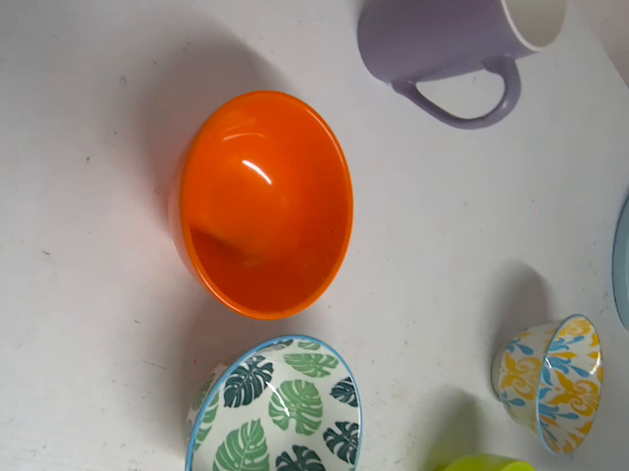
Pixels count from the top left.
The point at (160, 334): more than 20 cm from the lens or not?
Yes.
